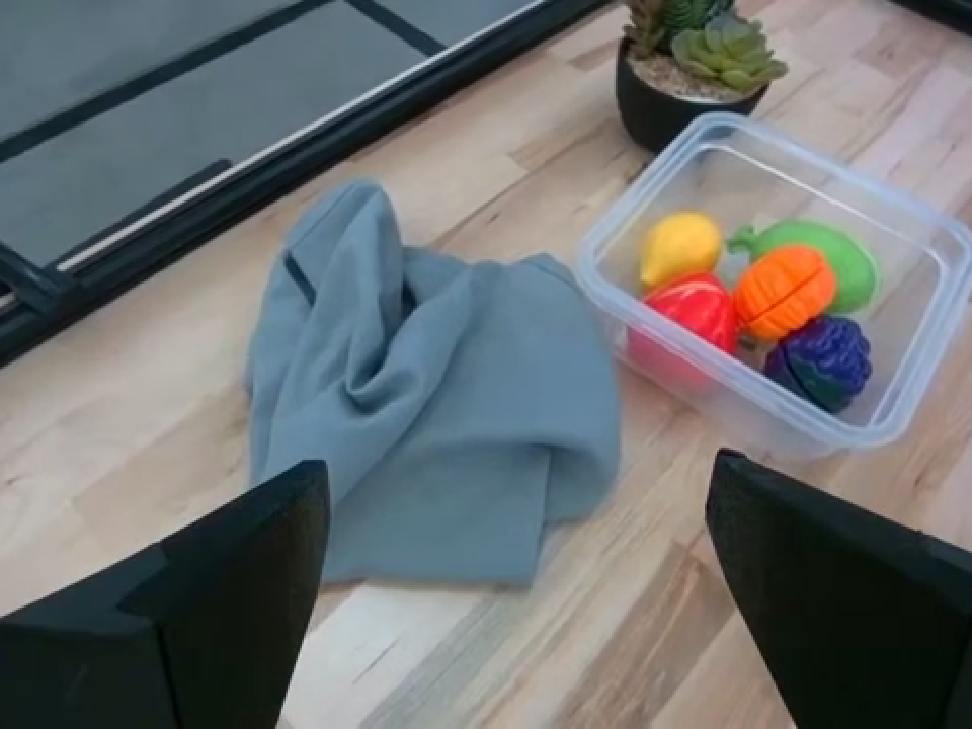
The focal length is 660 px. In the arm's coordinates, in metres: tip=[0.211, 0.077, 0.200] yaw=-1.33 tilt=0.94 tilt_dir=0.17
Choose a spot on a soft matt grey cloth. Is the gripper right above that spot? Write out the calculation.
Soft matt grey cloth: pixel (430, 395)
Spot straight below the gripper: (432, 681)
Gap right in the picture ≈ -0.007 m
Gap up in the picture ≈ 0.109 m
Picture right, in the arm's axes = (cos(yaw), sin(yaw)) = (cos(-1.33), sin(-1.33)) = (0.238, -0.971)
Picture up, in the arm's axes = (-sin(yaw), cos(yaw)) = (0.971, 0.238)
Move = gap right · picture right + gap up · picture up = -0.007 · (0.238, -0.971) + 0.109 · (0.971, 0.238) = (0.104, 0.033) m
Goal = tip + move = (0.211, 0.077) + (0.104, 0.033) = (0.315, 0.110) m
Distance to move = √(0.104² + 0.033²) = 0.109 m
Lined up (within 0.02 m)? 0.109 ≥ 0.02, so no
